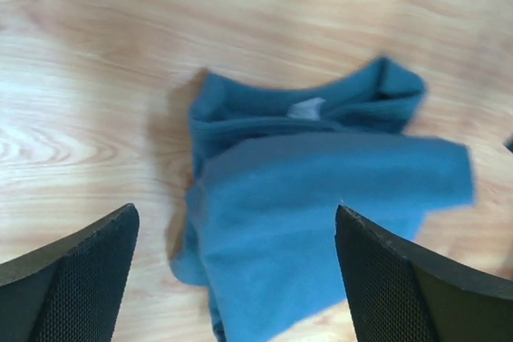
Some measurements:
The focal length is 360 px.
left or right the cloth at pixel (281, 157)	Right.
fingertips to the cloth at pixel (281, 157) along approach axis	2.5 inches.
